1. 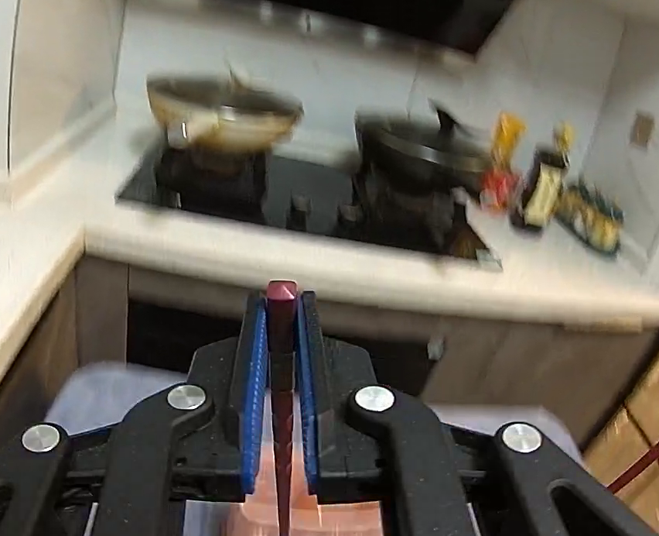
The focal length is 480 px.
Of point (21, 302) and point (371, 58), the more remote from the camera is point (371, 58).
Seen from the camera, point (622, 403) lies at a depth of 118.0 cm.
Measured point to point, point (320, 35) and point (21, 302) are 95.6 cm apart.
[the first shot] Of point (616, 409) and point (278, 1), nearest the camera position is point (278, 1).
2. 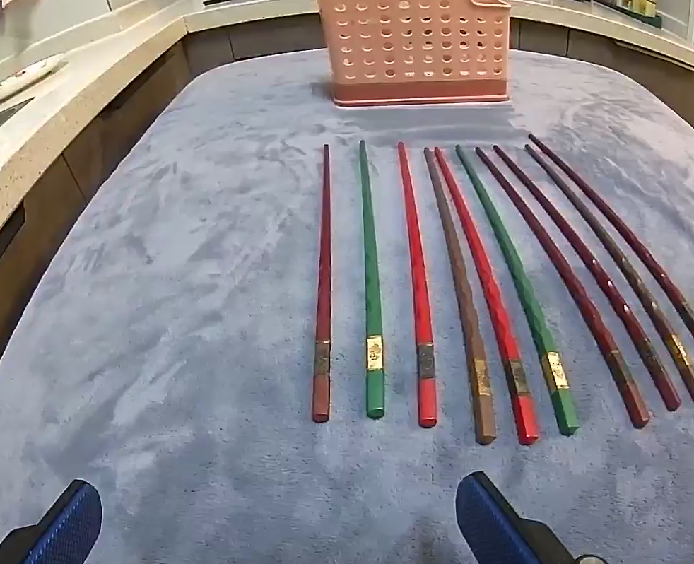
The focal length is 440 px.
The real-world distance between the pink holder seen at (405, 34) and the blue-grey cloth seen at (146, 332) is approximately 34.2 cm.
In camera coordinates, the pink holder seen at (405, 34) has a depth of 36.2 cm.
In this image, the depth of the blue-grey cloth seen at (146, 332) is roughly 22.0 cm.
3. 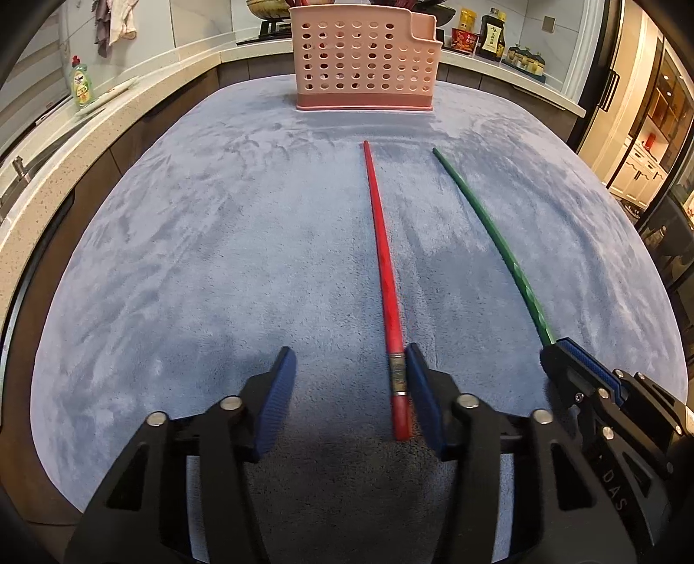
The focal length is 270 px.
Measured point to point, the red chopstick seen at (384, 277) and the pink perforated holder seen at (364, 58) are 27.4 cm apart.
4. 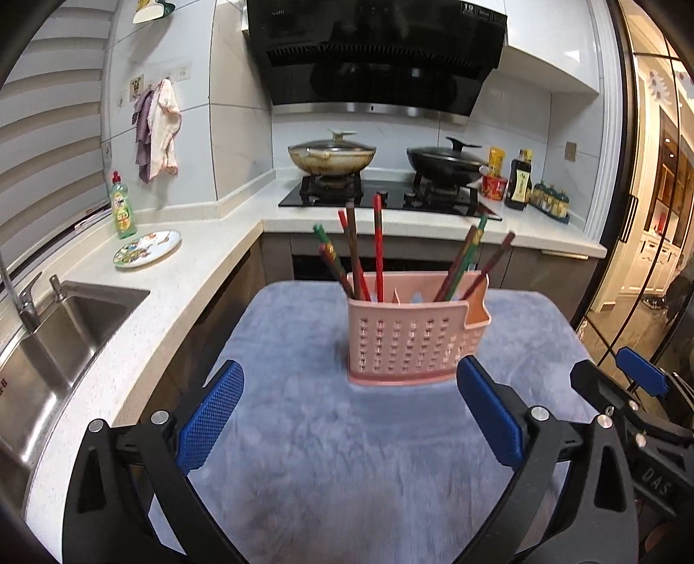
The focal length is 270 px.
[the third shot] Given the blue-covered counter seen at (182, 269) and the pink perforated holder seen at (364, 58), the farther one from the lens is the pink perforated holder.
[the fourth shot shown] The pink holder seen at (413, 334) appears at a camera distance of 30.4 cm.
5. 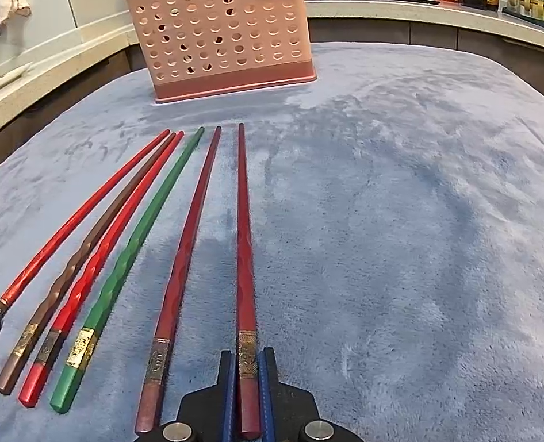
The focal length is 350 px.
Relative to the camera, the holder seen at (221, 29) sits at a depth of 33.1 cm.
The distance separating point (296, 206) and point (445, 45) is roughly 77.6 cm.
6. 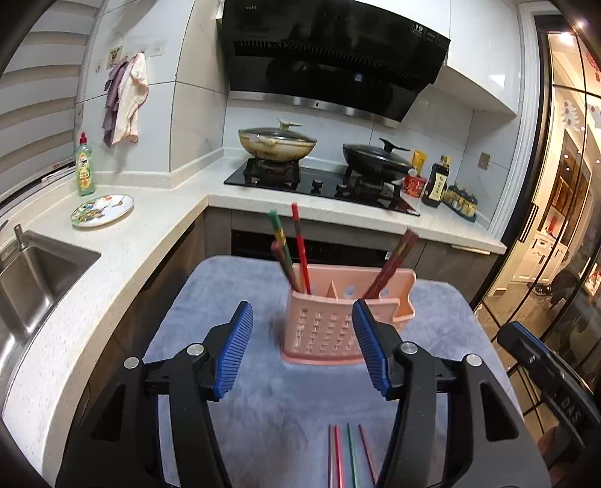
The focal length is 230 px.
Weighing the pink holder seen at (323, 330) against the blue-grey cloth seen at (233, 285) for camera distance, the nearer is the pink holder.
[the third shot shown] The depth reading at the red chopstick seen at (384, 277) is 14.5 cm.
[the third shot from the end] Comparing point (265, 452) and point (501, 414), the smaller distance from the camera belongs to point (501, 414).
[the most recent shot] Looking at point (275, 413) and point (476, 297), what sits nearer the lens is point (275, 413).
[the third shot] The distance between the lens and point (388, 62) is 23.8 cm.
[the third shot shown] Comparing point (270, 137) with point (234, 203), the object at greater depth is point (270, 137).
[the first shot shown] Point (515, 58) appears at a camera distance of 119.8 cm.
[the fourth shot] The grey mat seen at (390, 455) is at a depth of 26.4 cm.
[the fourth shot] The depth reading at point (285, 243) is 78.0 cm.
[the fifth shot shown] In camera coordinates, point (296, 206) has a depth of 19.2 cm.
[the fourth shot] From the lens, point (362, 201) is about 86.3 cm away.
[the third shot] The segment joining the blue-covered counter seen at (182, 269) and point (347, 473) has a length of 14.9 cm.
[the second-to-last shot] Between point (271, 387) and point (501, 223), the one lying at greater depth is point (501, 223).
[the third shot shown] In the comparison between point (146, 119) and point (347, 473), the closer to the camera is point (347, 473).
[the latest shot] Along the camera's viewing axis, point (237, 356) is 8.8 cm out.
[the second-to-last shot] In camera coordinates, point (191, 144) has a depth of 27.0 cm.
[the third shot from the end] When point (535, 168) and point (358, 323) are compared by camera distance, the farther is point (535, 168).
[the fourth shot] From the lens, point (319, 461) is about 25.9 cm away.
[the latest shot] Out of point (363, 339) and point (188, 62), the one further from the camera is point (188, 62).
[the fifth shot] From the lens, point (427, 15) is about 65.9 cm away.
